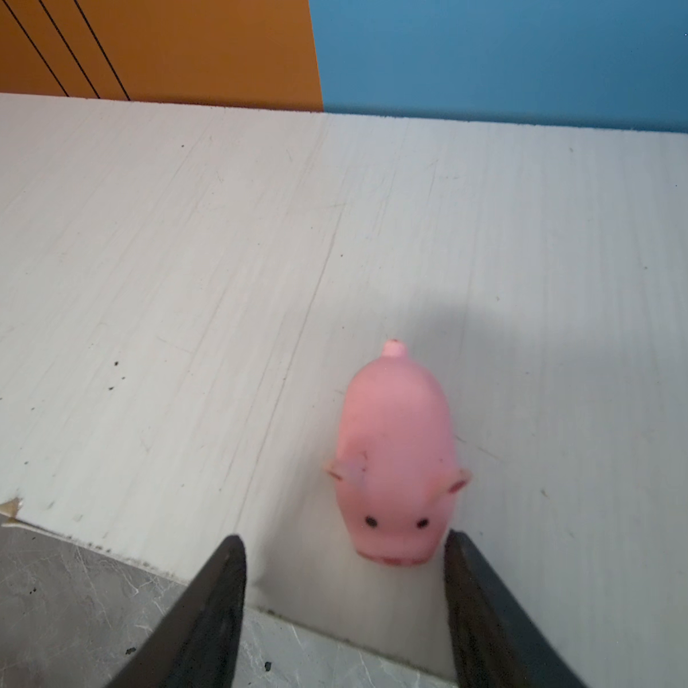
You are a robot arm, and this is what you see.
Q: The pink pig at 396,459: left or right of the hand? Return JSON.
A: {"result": "right"}
